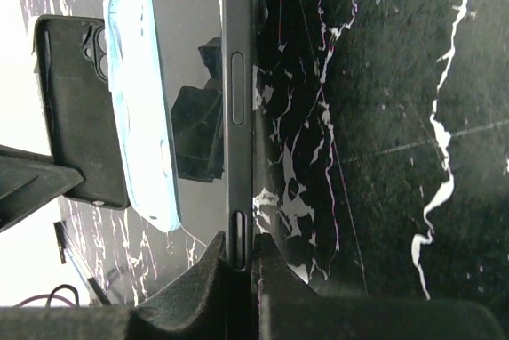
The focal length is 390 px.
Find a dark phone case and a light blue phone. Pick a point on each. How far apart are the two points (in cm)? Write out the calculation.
Dark phone case: at (76, 97), depth ~ 30.5 cm
Light blue phone: at (139, 104), depth ~ 25.5 cm
Offset in the image plane ~ 6.9 cm
Depth offset = 30.5 - 25.5 = 5.0 cm
Distance = sqrt(offset in the image plane**2 + depth offset**2) = sqrt(6.9**2 + 5.0**2) = 8.5 cm
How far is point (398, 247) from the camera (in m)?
0.126
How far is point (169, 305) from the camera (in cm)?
7.7
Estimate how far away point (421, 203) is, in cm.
11.6
